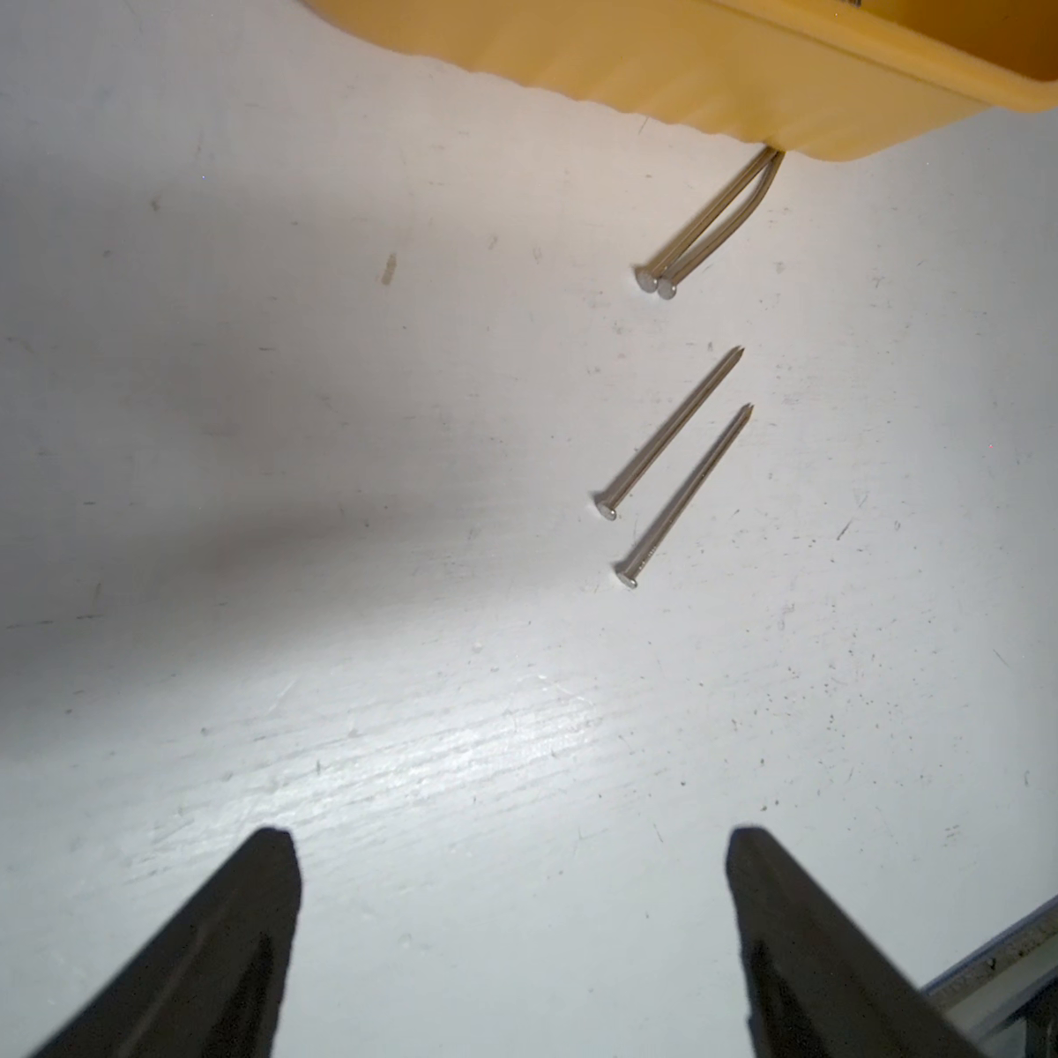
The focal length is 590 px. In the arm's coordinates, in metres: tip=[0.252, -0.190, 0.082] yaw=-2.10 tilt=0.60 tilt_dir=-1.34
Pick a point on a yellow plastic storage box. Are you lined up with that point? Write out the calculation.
Yellow plastic storage box: pixel (780, 82)
Where the gripper would land, going straight down: (399, 701)
Gap right in the picture ≈ 0.089 m
Gap up in the picture ≈ 0.148 m
Picture right, in the arm's axes = (cos(yaw), sin(yaw)) = (cos(-2.10), sin(-2.10)) = (-0.505, -0.863)
Picture up, in the arm's axes = (-sin(yaw), cos(yaw)) = (0.863, -0.505)
Move = gap right × picture right + gap up × picture up = 0.089 × (-0.505, -0.863) + 0.148 × (0.863, -0.505) = (0.083, -0.152) m
New position = tip + move = (0.252, -0.190) + (0.083, -0.152) = (0.335, -0.342) m
Length of the move = √(0.083² + (-0.152)²) = 0.173 m
Lined up (within 0.02 m)? 0.173 ≥ 0.02, so no
